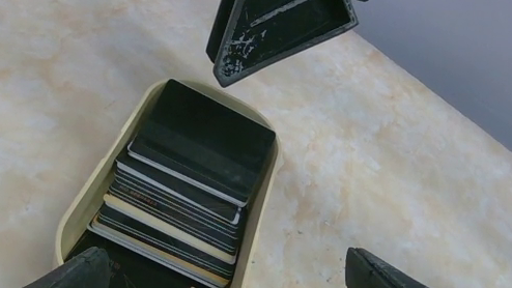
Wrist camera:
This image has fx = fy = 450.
Question: Estimate how much forward motion is left before the fingertips draw level with the credit cards located at (182, 202). [mm]
Answer: 101 mm

Question: The credit cards located at (182, 202), left of the hand or right of it?
Answer: left

